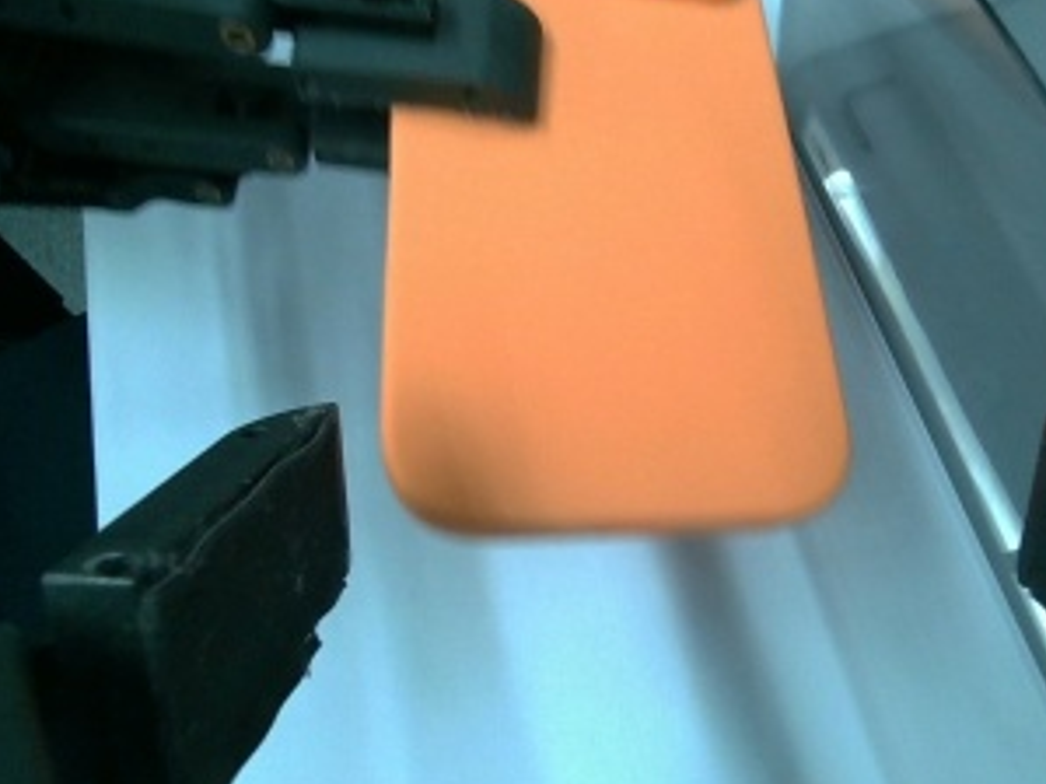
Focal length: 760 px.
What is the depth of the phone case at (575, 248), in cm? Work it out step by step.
True size ≈ 6.9 cm
Edges: (390, 248), (809, 248)
Size in the image = 809 − 390 = 419 px
Distance = focal length × true size / size in the image = 760 × 6.9 / 419 = 12.5 cm
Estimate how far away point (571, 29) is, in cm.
13.7
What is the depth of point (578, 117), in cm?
13.1
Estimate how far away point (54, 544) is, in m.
0.306
